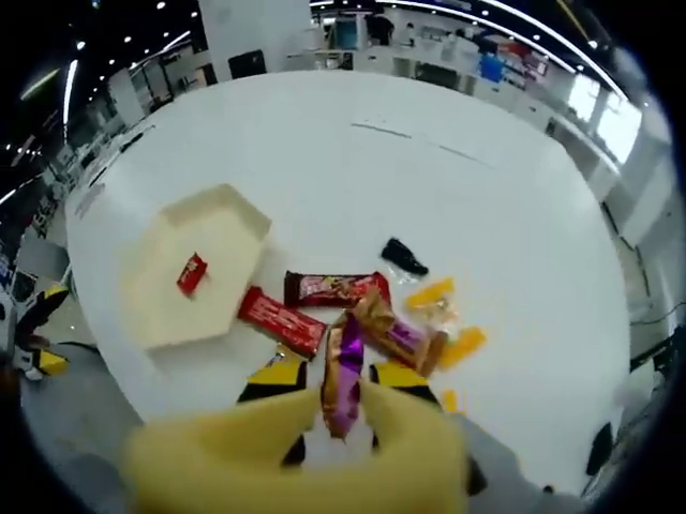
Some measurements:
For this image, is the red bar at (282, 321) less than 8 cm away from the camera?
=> no
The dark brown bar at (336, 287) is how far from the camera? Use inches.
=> 8 in
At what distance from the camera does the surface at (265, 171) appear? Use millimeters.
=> 311 mm
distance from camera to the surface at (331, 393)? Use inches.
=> 4 in
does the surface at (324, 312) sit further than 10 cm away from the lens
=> yes
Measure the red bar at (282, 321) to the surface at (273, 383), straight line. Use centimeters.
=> 10 cm
